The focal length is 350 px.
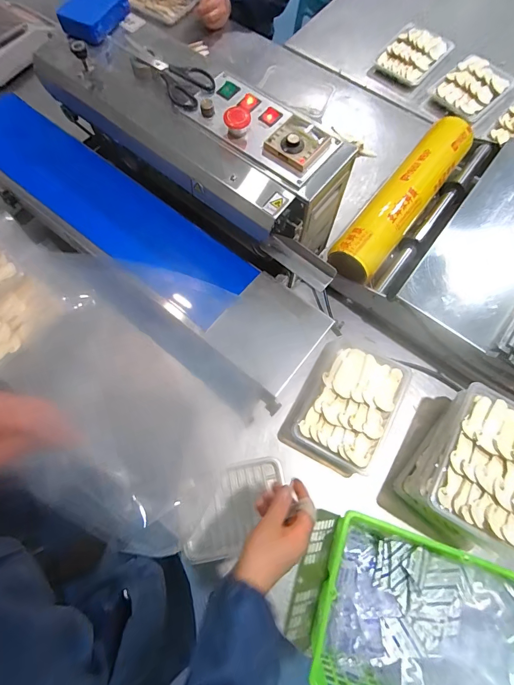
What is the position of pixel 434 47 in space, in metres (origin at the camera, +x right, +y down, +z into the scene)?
(0.516, -0.857, 1.016)

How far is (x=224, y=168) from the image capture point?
510 mm

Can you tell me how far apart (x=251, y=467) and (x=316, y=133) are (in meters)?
0.550

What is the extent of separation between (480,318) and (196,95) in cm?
59.8

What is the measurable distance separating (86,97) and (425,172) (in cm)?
63.8

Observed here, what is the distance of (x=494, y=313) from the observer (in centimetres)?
61.2

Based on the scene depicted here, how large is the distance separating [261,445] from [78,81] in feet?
2.228

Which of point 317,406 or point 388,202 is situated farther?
point 388,202

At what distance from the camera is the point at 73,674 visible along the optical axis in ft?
0.742

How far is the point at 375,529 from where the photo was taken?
55.0cm

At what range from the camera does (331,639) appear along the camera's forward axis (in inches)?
19.64

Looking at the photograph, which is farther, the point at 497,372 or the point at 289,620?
the point at 497,372

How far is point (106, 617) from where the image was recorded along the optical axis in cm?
37.7

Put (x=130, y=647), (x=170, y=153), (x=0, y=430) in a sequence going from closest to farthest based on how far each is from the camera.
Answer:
(x=0, y=430)
(x=130, y=647)
(x=170, y=153)

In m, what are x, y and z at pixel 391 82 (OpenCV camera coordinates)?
(0.384, -0.741, 0.995)

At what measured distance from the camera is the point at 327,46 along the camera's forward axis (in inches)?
46.18

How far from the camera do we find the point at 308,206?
503 millimetres

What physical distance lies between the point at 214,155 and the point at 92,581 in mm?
564

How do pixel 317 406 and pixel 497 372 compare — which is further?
pixel 497 372

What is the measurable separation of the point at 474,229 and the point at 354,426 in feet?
1.489

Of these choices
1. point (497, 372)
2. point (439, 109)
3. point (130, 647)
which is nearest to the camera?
point (130, 647)

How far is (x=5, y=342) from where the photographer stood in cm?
66.3

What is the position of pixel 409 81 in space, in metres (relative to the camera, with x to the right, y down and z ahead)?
(0.432, -0.741, 0.992)
